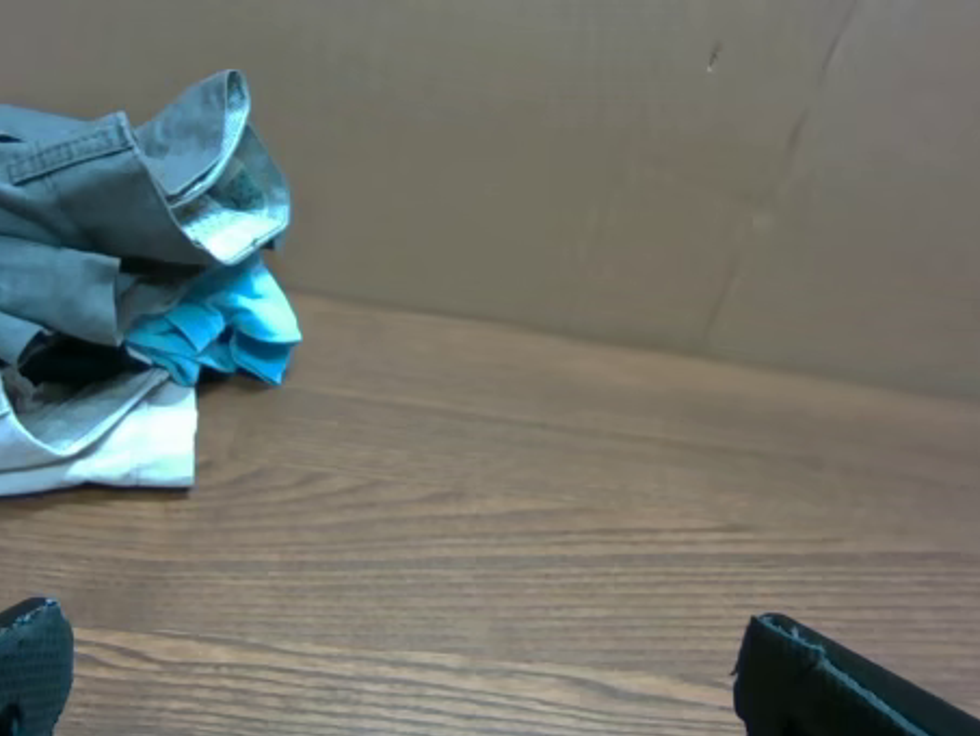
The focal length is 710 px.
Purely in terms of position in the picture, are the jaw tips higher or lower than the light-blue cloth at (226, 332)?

Lower.

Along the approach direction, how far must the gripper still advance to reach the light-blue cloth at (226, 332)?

Roughly 34.0 cm.

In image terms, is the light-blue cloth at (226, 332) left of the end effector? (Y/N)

Y.

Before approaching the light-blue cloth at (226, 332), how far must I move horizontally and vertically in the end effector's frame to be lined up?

Left by 11.5 cm, down by 8.8 cm.

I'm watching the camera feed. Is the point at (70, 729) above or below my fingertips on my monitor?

Below.

